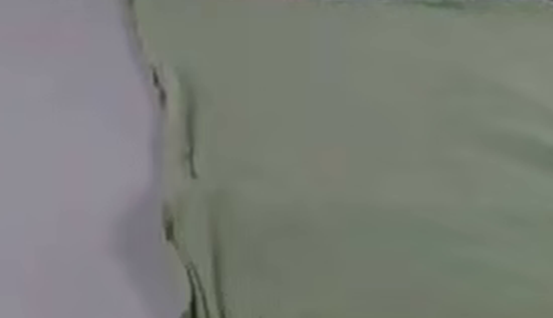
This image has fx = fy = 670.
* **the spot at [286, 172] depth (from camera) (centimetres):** 33.7
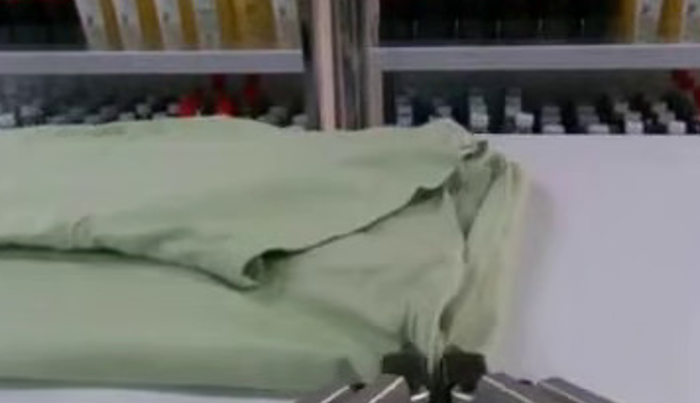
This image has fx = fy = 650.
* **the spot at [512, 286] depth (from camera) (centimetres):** 27.0
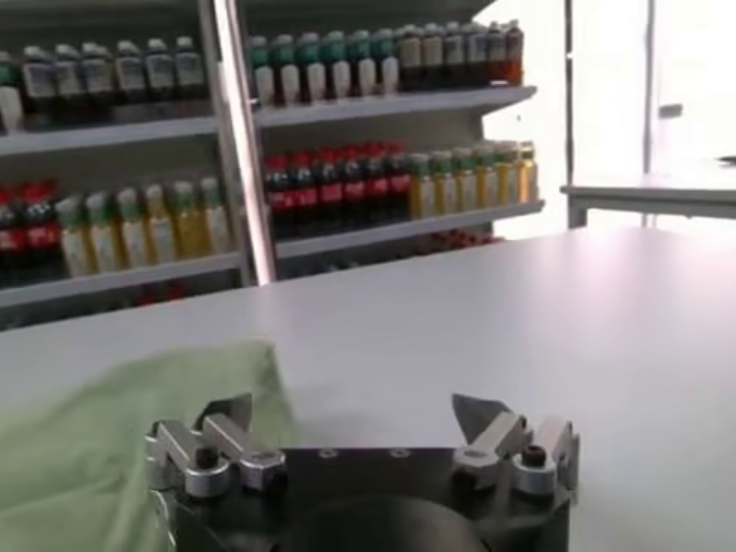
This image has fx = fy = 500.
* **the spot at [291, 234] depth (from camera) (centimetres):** 138.6
